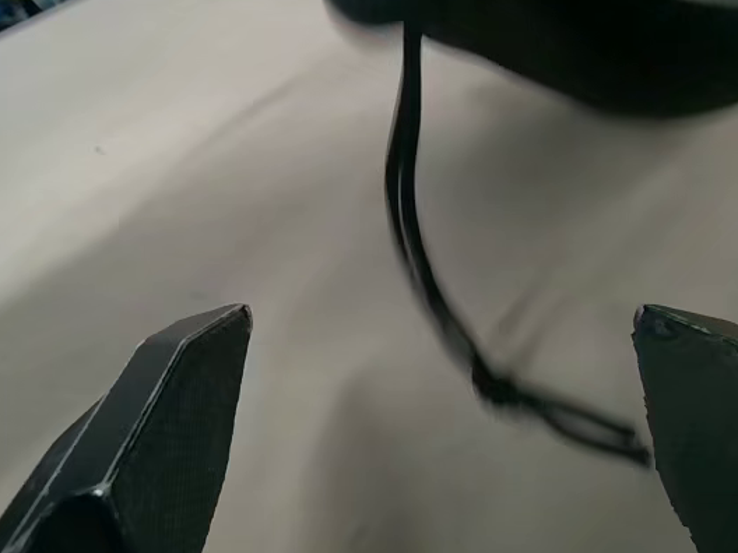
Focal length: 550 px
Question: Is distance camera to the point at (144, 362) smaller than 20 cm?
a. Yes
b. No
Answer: a

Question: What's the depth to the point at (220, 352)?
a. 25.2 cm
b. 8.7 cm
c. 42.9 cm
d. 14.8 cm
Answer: b

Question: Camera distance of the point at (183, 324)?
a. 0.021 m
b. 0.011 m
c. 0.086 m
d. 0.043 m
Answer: c

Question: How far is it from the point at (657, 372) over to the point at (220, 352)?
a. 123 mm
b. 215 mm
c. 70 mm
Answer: c

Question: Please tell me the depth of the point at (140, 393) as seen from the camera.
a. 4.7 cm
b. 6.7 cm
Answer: b

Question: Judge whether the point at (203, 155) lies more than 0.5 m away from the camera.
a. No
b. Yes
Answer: a

